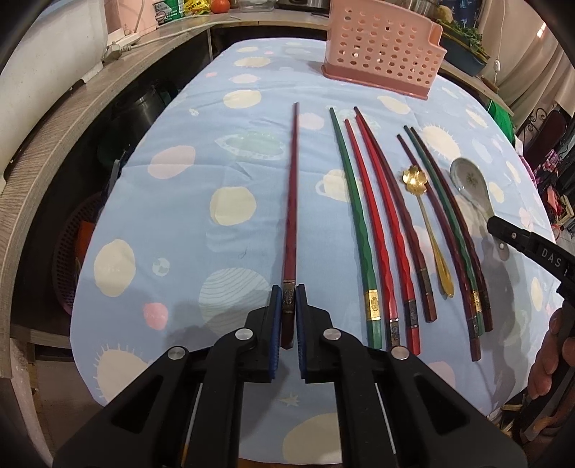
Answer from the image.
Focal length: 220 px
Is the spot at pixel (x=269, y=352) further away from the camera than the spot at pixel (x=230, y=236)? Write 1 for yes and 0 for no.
0
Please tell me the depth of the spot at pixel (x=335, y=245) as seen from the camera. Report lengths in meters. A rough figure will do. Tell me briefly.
Roughly 0.15 metres.
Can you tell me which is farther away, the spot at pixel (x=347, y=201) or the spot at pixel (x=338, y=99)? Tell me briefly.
The spot at pixel (x=338, y=99) is farther.
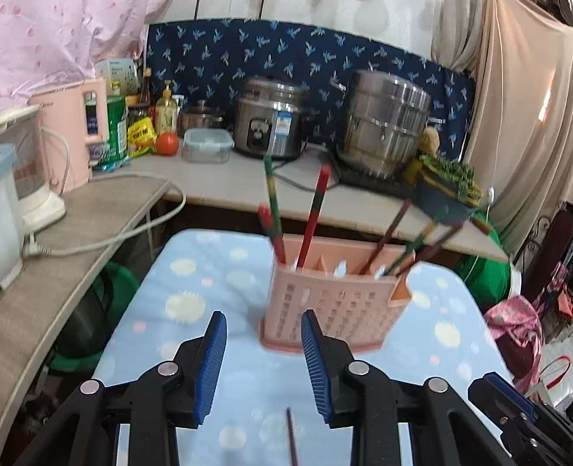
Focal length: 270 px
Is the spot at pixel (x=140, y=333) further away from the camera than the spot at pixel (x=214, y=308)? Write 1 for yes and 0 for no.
0
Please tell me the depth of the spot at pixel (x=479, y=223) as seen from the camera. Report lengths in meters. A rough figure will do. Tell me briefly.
Roughly 0.83 metres.
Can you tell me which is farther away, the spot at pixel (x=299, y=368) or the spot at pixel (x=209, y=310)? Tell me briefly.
The spot at pixel (x=209, y=310) is farther.
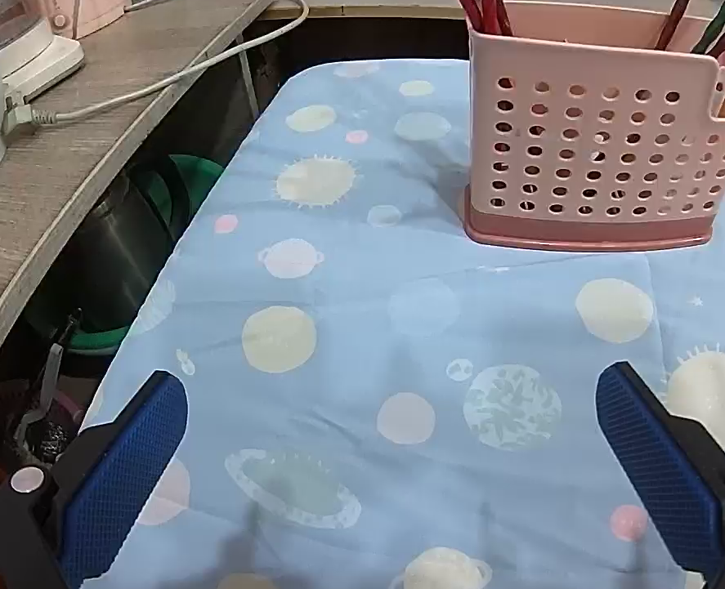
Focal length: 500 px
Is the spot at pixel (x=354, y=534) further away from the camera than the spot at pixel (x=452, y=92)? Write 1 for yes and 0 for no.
0
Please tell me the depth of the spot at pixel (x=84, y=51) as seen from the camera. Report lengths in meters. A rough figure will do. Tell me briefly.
Roughly 0.47 metres.
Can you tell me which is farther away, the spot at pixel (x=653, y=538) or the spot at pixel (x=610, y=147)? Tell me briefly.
The spot at pixel (x=610, y=147) is farther.
